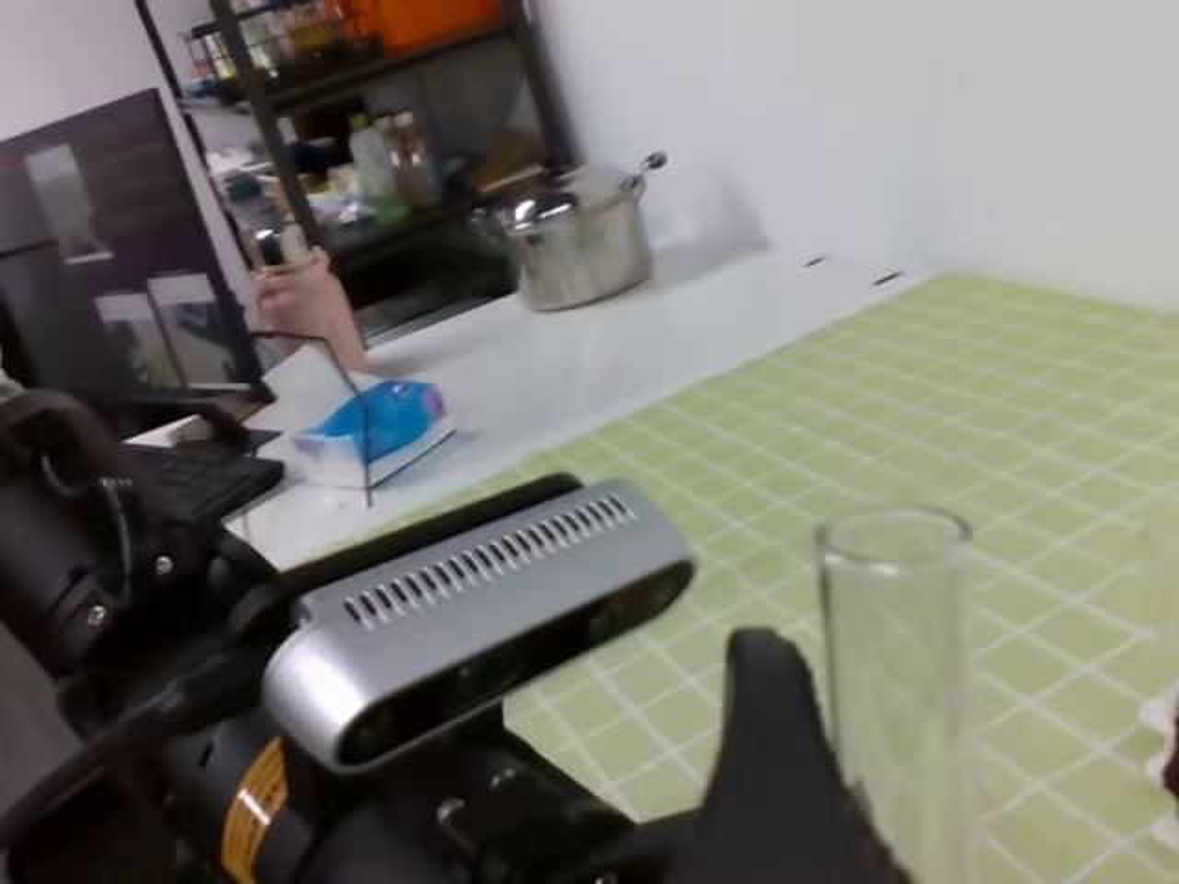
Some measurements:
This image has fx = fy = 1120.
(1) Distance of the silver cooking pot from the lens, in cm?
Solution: approximately 156.4 centimetres
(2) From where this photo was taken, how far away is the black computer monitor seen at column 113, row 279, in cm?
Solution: approximately 128.1 centimetres
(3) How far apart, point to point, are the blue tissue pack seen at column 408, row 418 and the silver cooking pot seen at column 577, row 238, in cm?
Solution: approximately 51.9 centimetres
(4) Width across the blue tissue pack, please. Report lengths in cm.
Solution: approximately 8.9 centimetres
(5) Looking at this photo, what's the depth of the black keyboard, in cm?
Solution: approximately 120.3 centimetres
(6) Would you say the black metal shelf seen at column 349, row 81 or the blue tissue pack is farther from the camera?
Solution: the black metal shelf
